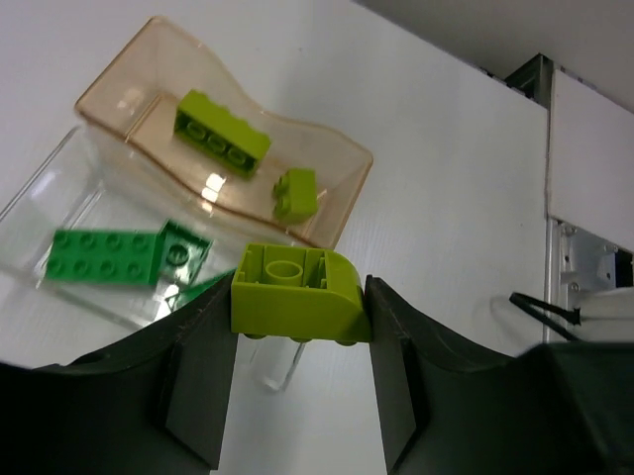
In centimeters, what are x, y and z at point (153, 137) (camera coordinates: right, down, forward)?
(-11.9, -7.1, 27.3)

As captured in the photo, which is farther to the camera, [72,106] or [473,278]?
[473,278]

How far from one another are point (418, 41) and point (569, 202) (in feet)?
0.77

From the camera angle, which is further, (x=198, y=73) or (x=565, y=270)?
(x=565, y=270)

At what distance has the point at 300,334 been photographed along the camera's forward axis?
13.0cm

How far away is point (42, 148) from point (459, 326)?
0.34 metres

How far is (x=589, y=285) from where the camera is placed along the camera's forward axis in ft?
1.26

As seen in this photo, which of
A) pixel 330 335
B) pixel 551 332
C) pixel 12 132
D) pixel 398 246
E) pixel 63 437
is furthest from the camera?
pixel 551 332

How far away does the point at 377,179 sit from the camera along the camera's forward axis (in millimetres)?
336

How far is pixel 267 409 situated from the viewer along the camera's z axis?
25.8 cm

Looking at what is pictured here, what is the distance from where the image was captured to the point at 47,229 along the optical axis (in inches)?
9.28

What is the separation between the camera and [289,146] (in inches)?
12.18

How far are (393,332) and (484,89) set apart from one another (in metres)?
0.40

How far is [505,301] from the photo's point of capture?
1.165ft

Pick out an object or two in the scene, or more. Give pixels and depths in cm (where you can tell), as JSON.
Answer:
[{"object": "clear container", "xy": [59, 198]}, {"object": "yellow-green lego", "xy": [298, 293], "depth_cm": 12.4}, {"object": "tan-orange container", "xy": [347, 189], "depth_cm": 27.2}]

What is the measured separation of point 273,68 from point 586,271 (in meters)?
0.36

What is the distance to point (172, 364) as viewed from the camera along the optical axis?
8.2 cm

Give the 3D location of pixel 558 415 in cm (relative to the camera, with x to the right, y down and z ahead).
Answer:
(2.2, 1.7, 3.6)
